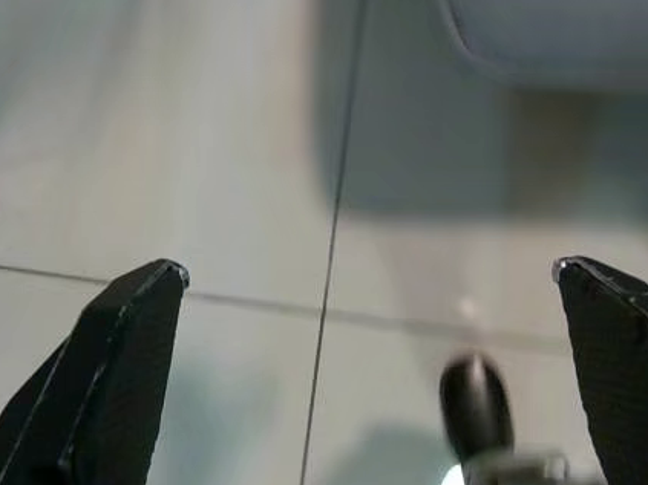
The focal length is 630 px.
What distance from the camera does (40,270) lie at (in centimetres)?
75.6

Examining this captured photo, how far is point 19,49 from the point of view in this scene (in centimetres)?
78.9

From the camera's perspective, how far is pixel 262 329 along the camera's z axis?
0.713 m

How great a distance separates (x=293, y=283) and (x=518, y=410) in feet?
0.912

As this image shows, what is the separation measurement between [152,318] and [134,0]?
29.75 inches

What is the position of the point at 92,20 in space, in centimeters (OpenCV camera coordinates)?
(-28.8, -27.6, 77.0)

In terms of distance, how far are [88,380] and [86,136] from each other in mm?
756

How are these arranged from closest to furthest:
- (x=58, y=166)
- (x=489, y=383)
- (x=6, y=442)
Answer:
1. (x=6, y=442)
2. (x=489, y=383)
3. (x=58, y=166)

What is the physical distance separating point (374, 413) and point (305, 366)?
92 millimetres

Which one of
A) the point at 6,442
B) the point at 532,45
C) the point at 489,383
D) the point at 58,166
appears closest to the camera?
the point at 6,442

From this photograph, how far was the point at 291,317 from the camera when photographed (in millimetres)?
709

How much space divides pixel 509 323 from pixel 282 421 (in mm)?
273

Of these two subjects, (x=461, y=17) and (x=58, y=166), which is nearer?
(x=461, y=17)

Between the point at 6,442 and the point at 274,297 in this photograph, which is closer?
the point at 6,442

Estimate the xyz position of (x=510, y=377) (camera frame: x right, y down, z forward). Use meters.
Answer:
(0.199, 0.144, 0.668)

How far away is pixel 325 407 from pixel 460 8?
0.478m

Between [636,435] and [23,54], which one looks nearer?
[636,435]

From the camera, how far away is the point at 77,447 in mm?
71

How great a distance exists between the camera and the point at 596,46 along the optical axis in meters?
0.330

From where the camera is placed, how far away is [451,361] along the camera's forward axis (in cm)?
67.9

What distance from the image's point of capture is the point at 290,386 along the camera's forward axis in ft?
2.324

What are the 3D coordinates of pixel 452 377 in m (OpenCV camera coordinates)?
(0.137, 0.144, 0.670)

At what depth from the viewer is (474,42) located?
1.161 ft
